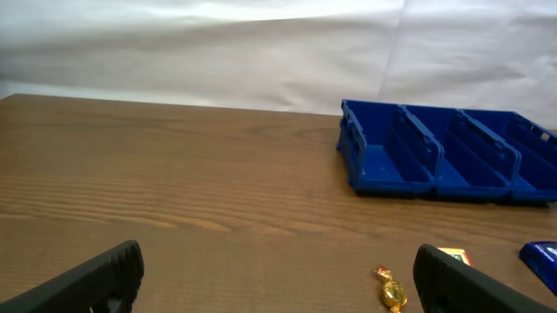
The camera sees the surface at (221, 155) at a depth of 45.5cm.
The image puts the surface at (534, 110) at a depth of 58.8cm.
From the viewpoint of this photo, the surface at (305, 56) is 54.2cm away.
From the lens, the surface at (198, 92) is about 59.5cm away.
